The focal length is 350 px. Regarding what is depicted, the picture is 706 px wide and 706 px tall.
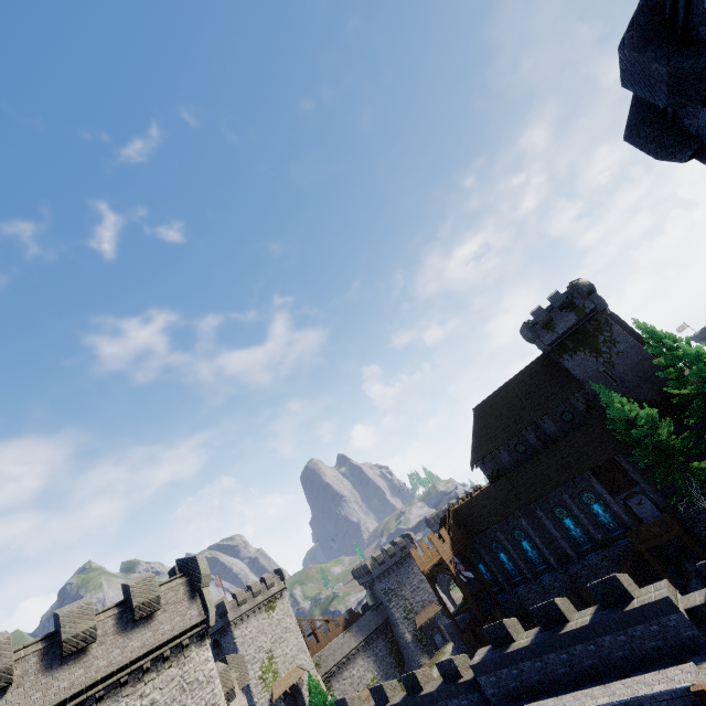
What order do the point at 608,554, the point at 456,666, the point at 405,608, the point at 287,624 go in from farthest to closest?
the point at 405,608 > the point at 287,624 > the point at 608,554 > the point at 456,666

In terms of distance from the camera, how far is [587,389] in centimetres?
3550

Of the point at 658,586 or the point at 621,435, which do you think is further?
the point at 621,435

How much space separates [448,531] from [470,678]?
76.3 ft

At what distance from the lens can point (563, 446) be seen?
115 ft

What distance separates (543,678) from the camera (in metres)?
15.6

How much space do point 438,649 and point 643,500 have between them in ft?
146

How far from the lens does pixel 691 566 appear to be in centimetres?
2725

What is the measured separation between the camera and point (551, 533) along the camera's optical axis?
3453cm

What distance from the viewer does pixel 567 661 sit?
594 inches

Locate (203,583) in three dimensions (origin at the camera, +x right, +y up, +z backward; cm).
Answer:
(-918, -1412, -2167)

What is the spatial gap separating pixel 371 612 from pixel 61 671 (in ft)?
188

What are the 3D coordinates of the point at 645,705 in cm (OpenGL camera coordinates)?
(889, -1069, -1071)

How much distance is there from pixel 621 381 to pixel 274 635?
5627cm

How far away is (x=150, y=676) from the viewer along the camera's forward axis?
18.0 m

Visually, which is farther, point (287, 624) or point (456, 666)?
point (287, 624)

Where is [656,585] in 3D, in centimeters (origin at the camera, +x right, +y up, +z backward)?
(1219, -932, -1416)

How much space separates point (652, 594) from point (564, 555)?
78.3ft

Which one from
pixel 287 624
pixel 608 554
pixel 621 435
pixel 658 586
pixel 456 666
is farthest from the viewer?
pixel 287 624

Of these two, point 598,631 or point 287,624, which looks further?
point 287,624

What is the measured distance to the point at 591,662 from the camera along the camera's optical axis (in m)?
14.6

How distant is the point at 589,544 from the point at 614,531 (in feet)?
8.54

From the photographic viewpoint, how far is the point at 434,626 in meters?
61.6
